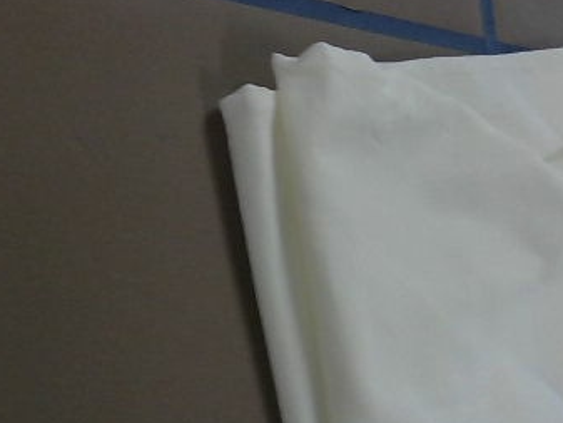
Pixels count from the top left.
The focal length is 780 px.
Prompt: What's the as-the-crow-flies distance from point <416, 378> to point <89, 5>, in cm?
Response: The distance is about 20.2cm.

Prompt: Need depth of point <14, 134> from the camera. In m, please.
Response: 0.254m, roughly.

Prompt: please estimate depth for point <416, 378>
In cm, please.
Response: Close to 33.6cm.

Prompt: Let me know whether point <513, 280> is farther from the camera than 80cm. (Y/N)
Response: N

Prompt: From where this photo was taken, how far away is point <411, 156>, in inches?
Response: The camera is 13.7in from point <411, 156>.

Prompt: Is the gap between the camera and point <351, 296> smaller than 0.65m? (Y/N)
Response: Y

